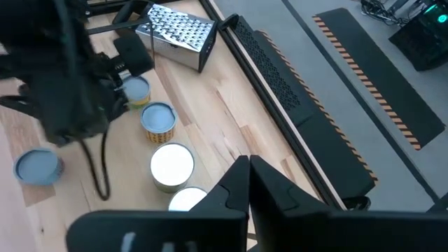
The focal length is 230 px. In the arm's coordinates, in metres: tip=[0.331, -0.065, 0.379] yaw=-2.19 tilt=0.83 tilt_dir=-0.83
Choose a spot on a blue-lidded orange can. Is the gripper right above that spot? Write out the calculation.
Blue-lidded orange can: at (157, 117)
Where the gripper would land: (189, 218)
Error right in the image: about -0.078 m
Error up in the image: about 0.166 m
Image right, in the arm's axes = (cos(yaw), sin(yaw)) = (cos(-2.19), sin(-2.19)) = (-0.580, -0.814)
Image up, in the arm's axes = (-sin(yaw), cos(yaw)) = (0.814, -0.580)
Move = error right * image right + error up * image up = -0.078 * (-0.580, -0.814) + 0.166 * (0.814, -0.580) = (0.180, -0.033) m
Goal = tip + move = (0.331, -0.065) + (0.180, -0.033) = (0.511, -0.098) m
Distance to move = sqrt(0.180^2 + (-0.033)^2) = 0.183 m
Lined up (within 0.02 m)? 0.183 >= 0.02, so no
